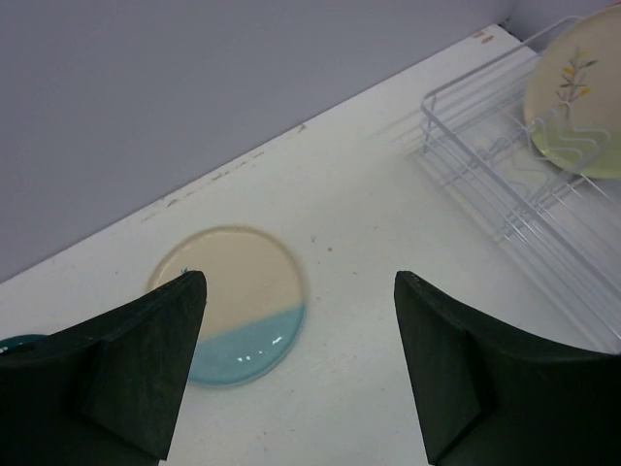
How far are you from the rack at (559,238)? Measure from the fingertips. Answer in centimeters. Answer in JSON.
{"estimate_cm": 37.4}
